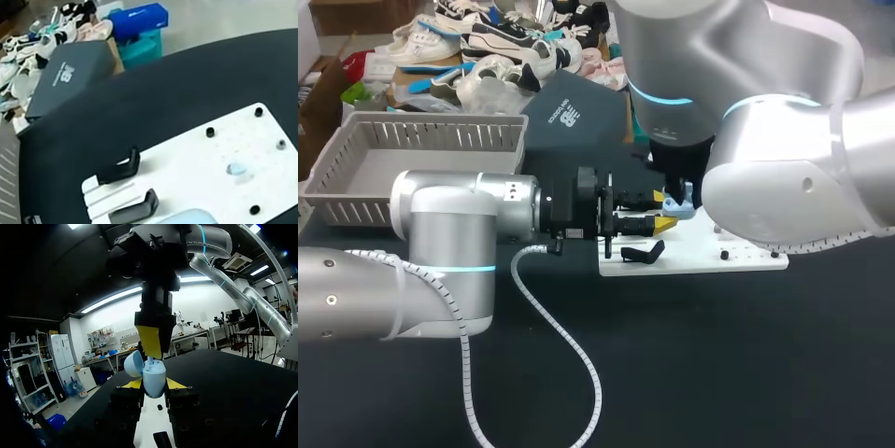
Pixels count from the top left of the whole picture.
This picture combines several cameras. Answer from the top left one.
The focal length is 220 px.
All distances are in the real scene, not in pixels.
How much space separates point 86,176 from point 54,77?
1.594 feet

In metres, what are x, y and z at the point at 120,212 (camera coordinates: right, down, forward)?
(-0.038, 0.113, 0.239)

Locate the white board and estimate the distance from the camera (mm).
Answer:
[279,178], 236 mm

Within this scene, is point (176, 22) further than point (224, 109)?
Yes

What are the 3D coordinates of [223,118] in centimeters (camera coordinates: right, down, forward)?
(10.6, 0.8, 30.8)

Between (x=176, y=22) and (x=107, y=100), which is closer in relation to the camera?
(x=107, y=100)

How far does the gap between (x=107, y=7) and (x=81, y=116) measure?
55.46 inches

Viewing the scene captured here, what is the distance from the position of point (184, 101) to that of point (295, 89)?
19.3cm

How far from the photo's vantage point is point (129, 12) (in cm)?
129.6

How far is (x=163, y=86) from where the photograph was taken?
0.384 m

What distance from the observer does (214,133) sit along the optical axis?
29.7cm

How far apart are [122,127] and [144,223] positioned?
0.511 feet

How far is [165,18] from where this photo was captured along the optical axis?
1281mm

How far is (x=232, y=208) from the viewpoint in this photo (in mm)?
232

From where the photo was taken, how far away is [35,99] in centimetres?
65.1

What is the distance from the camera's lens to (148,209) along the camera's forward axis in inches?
9.30

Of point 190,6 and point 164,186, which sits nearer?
point 164,186

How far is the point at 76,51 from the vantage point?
0.755 metres
